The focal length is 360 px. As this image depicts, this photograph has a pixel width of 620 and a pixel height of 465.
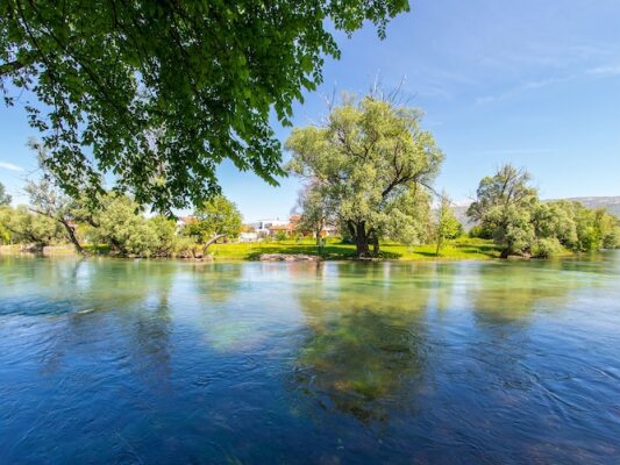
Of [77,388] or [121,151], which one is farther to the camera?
[121,151]

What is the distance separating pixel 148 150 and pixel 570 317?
1526 cm

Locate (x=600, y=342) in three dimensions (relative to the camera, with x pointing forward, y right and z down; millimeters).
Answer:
(10423, 8090, 3064)

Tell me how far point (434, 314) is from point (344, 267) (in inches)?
812

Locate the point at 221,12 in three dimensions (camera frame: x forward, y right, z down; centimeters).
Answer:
(558, -137, -340)

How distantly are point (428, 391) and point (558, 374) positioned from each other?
3196 mm

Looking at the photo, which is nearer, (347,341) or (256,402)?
(256,402)

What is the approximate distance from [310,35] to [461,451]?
757cm

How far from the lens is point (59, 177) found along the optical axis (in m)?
9.53

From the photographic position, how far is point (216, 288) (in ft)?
67.0

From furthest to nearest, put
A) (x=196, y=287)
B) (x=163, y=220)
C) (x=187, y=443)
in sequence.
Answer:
1. (x=163, y=220)
2. (x=196, y=287)
3. (x=187, y=443)

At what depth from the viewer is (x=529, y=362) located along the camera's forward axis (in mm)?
8648

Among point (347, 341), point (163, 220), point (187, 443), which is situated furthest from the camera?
point (163, 220)

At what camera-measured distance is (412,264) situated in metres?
40.5

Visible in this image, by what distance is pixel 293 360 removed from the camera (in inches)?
332

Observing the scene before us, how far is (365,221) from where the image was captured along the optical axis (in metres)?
40.1

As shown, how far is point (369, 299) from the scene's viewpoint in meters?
17.2

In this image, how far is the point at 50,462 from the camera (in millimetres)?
4606

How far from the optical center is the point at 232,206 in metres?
50.4

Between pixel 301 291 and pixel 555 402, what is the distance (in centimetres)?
1421

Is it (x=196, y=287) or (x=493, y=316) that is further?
(x=196, y=287)

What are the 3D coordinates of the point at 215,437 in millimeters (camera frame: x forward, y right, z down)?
(5256, -1375, 2991)

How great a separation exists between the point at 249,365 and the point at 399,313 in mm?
7539
